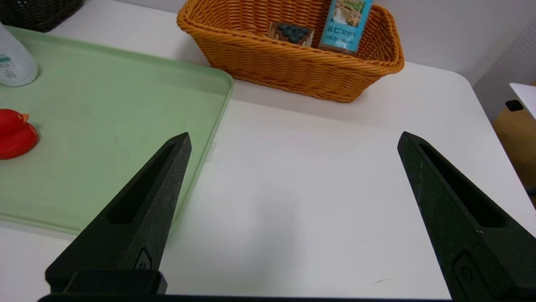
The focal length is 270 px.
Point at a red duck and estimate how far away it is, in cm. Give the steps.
Location: (19, 136)
Edges: (19, 113), (19, 155)
Span in pixels = 155 - 113 = 42 px
Real span ~ 4.2 cm
Depth = focal length * real span / span in pixels = 270 * 4.2 / 42 = 27.0 cm
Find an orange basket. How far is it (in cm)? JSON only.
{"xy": [285, 71], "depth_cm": 36.9}
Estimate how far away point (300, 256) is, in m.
0.253
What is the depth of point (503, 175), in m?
0.357
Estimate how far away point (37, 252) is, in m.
0.226
